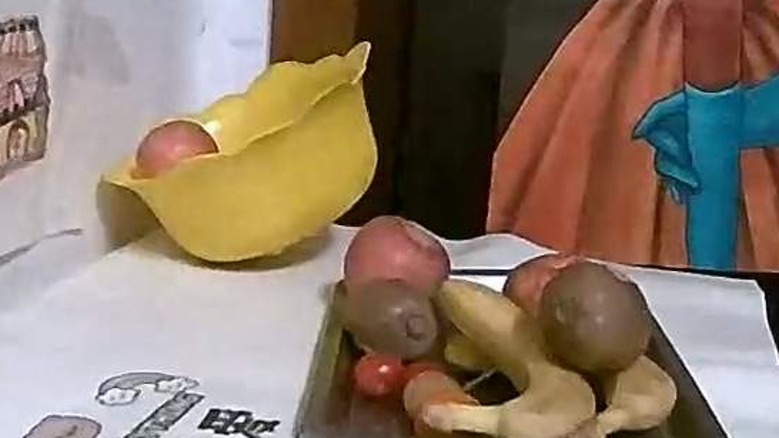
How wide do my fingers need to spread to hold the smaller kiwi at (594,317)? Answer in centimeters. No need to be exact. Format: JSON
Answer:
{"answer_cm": 6}
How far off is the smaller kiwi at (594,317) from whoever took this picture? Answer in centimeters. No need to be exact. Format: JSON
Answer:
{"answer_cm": 50}
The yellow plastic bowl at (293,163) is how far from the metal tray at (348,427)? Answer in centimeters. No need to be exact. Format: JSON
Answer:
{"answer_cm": 27}
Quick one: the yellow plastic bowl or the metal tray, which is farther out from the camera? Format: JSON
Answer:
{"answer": "yellow plastic bowl"}
